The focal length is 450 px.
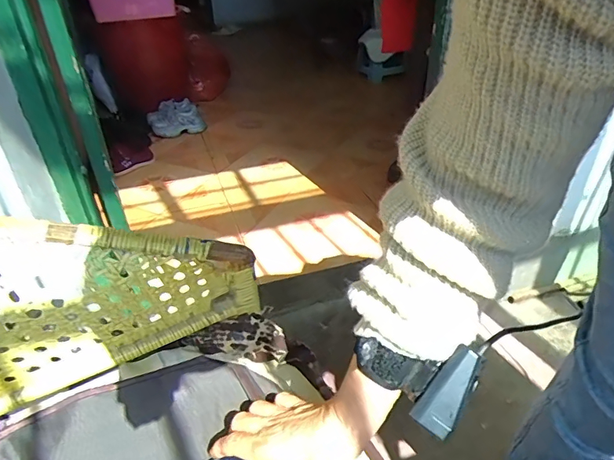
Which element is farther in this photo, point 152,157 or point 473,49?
point 152,157

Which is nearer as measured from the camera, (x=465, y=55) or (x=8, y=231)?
(x=465, y=55)

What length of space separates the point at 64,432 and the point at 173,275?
186 millimetres

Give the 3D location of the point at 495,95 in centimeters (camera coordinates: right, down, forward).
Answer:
(9.6, -6.9, 23.0)

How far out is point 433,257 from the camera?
310 mm

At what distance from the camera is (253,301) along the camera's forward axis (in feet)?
1.763

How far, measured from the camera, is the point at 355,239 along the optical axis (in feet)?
5.052

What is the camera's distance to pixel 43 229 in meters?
0.451

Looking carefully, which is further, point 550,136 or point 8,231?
point 8,231

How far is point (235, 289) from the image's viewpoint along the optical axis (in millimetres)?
523

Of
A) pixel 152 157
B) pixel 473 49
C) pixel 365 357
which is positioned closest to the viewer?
pixel 473 49

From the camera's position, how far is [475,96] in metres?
0.240

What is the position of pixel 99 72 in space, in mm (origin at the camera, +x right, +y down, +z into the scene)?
(-1194, -905, 2590)

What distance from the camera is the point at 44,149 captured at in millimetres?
791

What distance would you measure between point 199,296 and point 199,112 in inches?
89.07

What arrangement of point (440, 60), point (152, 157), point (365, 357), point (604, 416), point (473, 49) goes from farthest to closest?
1. point (152, 157)
2. point (440, 60)
3. point (604, 416)
4. point (365, 357)
5. point (473, 49)

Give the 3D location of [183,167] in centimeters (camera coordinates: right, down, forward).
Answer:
(-57.6, -29.1, 209.9)

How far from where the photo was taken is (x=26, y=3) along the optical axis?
502mm

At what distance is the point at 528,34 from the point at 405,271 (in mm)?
176

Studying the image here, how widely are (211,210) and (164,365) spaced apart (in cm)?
120.0

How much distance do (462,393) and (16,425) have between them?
45.3cm

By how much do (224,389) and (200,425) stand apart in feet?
0.145

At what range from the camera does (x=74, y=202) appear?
0.883 metres
